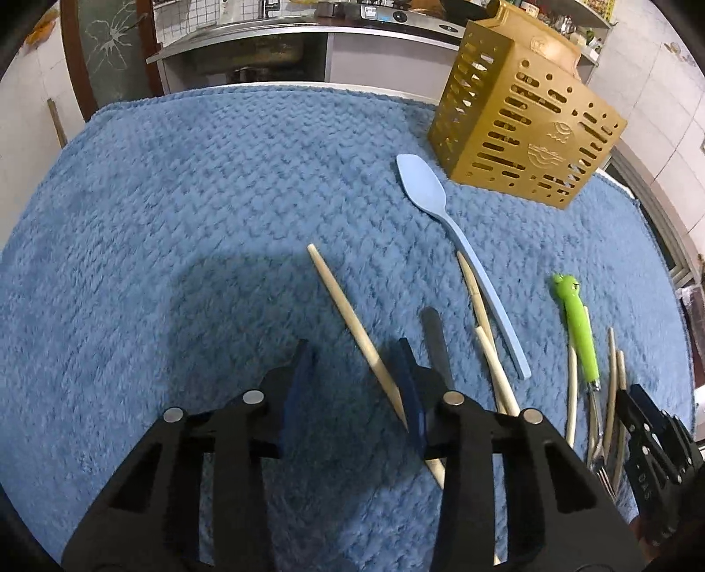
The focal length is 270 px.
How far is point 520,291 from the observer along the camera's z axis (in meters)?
0.16

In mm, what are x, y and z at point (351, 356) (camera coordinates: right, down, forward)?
(0, 36, 125)

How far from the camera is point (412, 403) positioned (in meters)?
0.08

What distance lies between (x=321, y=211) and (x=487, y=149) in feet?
0.43

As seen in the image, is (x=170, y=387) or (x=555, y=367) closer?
(x=170, y=387)

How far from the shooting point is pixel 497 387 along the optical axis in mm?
121

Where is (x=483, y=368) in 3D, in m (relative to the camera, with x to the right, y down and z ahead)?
(0.071, 0.047, 0.129)

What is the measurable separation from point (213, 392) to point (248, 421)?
5.7 centimetres

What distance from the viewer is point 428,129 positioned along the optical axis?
0.24 meters

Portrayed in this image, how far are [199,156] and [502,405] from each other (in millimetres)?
274

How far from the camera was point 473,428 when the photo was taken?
60 millimetres

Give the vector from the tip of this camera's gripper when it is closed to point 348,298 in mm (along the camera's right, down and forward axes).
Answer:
(-2, -25, 9)

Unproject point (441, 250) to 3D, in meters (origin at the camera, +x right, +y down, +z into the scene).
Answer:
(0.056, -0.019, 0.162)

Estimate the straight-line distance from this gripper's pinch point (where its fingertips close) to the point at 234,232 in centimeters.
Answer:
9.7

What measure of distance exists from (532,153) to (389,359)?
0.633 feet

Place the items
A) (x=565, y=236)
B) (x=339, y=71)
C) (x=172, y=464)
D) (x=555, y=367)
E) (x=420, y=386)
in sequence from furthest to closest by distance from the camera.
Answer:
(x=339, y=71)
(x=565, y=236)
(x=555, y=367)
(x=420, y=386)
(x=172, y=464)

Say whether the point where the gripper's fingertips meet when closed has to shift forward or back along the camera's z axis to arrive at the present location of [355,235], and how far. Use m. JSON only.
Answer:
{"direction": "forward", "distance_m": 0.029}

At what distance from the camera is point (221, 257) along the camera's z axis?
0.467ft

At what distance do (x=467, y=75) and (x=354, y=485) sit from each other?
26.7cm

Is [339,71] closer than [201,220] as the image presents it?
No

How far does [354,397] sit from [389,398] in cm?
1.6

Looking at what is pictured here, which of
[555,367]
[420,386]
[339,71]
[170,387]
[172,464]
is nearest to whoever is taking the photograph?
[172,464]

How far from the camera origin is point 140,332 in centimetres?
11.4

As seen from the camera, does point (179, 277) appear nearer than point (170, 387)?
No

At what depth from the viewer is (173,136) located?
0.20 m

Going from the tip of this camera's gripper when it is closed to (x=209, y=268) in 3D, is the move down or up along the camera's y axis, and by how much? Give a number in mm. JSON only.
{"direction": "up", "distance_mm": 41}

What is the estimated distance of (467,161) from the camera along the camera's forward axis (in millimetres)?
182
